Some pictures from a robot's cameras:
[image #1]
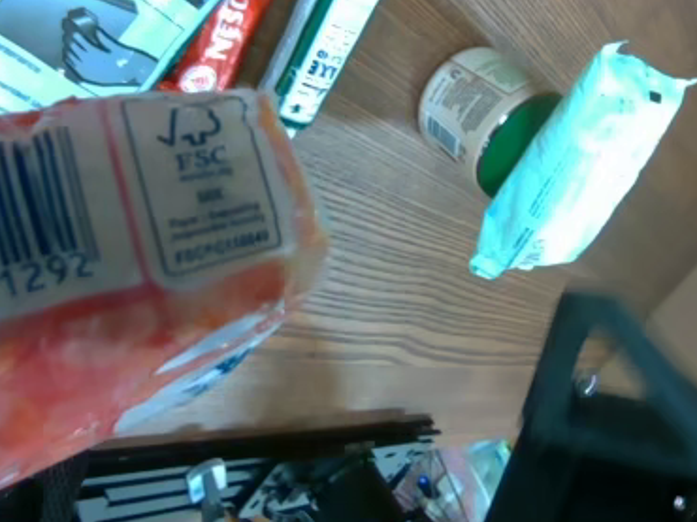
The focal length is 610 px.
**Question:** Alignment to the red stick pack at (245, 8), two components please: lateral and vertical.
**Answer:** Left 6.4cm; up 3.2cm

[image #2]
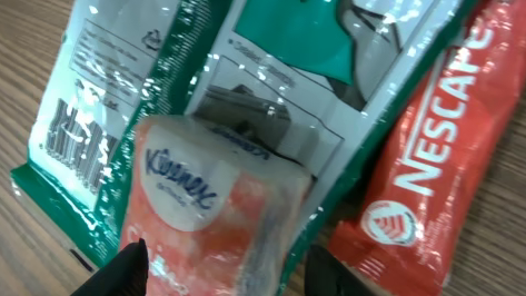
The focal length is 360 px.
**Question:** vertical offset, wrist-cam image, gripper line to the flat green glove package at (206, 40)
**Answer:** Up 4.7cm

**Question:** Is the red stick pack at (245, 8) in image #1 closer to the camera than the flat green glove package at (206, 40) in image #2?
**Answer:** No

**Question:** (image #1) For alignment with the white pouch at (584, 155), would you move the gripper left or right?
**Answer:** Right

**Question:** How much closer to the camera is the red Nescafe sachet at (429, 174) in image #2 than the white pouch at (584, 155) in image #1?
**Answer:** 17.8cm

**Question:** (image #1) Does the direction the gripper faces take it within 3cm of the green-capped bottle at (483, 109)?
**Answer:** No

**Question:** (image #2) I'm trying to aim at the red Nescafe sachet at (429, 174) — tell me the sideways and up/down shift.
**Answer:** Right 5.5cm; up 2.0cm

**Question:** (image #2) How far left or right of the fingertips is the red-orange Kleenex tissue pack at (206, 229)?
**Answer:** Left 0.5cm

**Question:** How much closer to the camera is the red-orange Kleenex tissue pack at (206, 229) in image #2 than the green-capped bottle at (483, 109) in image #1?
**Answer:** 21.5cm

